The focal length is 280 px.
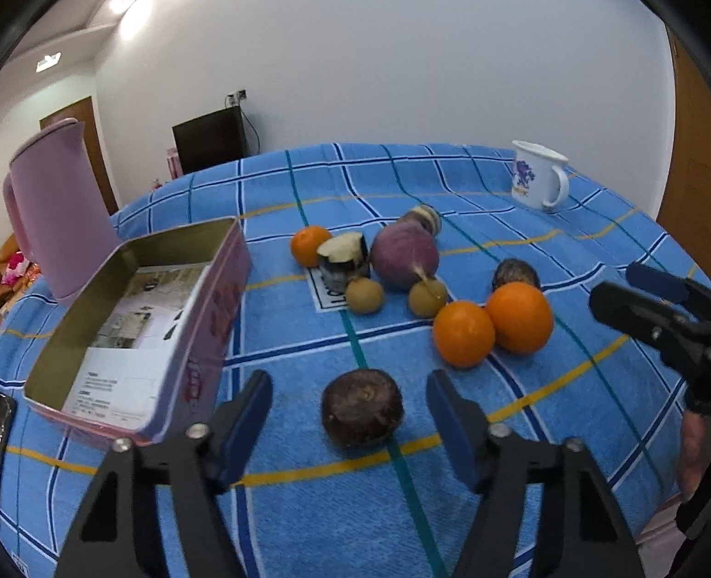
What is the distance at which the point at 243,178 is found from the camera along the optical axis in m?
0.367

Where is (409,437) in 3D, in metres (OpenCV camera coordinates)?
(0.027, 0.072, 0.122)

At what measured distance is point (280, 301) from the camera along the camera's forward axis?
0.209 m

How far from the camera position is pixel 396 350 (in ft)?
0.548

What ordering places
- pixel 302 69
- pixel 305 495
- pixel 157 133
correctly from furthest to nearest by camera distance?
pixel 157 133
pixel 302 69
pixel 305 495

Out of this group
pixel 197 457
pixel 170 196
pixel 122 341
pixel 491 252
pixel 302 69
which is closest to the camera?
pixel 197 457

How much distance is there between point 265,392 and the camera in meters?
0.098

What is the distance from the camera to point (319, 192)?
373 millimetres

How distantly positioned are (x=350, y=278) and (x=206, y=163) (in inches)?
80.12

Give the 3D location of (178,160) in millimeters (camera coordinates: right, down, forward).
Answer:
(-1435, -1079, 1789)

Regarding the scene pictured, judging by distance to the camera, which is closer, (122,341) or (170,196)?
(122,341)

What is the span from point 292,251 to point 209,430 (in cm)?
18.1

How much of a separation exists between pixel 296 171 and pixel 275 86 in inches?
57.03

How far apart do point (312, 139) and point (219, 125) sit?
66.8 centimetres

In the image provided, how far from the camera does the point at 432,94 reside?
1.068 meters

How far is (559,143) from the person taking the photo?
92.6cm

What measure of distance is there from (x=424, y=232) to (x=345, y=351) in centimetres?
10.2

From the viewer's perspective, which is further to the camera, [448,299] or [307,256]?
[307,256]

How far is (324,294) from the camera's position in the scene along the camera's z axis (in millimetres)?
213

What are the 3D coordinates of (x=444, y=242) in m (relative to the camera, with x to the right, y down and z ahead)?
(0.090, -0.047, 0.271)

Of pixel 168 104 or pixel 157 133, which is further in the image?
pixel 157 133

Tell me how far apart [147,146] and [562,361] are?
3286 mm

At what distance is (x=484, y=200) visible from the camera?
0.373 metres
